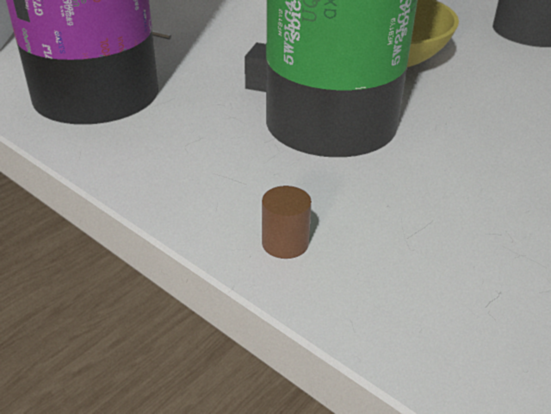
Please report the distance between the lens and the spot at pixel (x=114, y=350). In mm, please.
Approximately 1189 mm.
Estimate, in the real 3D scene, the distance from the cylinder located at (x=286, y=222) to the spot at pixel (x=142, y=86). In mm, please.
Approximately 153 mm.
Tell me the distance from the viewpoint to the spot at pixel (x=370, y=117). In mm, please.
Approximately 330 mm.
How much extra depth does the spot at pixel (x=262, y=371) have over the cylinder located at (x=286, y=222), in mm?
Approximately 891 mm.
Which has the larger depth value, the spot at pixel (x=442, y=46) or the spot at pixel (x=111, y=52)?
The spot at pixel (x=442, y=46).
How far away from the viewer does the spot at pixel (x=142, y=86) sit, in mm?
Approximately 370 mm.
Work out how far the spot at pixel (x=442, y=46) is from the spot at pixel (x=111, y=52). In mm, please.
Approximately 203 mm.
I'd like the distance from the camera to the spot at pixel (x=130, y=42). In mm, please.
Approximately 349 mm.
